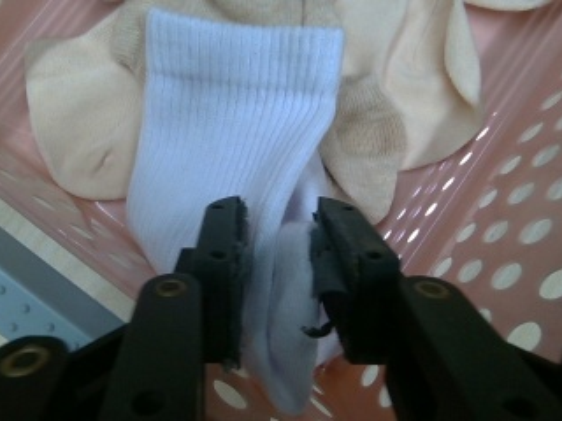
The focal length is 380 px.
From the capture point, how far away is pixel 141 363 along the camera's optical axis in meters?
0.050

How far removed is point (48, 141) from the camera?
144mm

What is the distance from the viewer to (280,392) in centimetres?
9.2

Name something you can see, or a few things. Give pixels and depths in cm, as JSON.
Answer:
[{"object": "white sock", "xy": [236, 132], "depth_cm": 13.0}]

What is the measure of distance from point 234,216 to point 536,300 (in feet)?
0.242

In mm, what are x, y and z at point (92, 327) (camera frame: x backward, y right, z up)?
(-71, -37, -23)

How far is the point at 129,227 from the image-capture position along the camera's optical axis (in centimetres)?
14.0

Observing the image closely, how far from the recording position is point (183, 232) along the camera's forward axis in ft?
0.383

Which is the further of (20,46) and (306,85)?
(20,46)

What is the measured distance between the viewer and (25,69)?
14.5cm

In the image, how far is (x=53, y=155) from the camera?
145 millimetres

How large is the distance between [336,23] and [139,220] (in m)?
0.107

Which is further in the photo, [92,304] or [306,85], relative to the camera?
[306,85]

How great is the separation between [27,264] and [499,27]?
198 mm

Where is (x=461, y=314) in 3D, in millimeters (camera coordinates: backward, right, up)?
(-64, 29, -17)

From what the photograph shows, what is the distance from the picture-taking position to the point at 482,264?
0.400ft

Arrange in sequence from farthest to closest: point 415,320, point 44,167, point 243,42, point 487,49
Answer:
1. point 487,49
2. point 44,167
3. point 243,42
4. point 415,320

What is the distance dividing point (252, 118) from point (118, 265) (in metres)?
0.065
